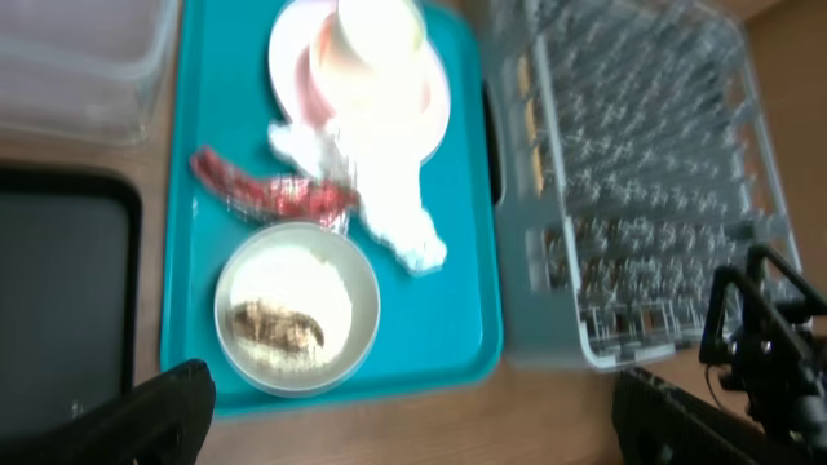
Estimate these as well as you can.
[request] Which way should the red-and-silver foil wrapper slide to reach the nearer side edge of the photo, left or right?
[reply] Left
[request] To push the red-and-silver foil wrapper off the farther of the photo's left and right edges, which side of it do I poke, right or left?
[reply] Left
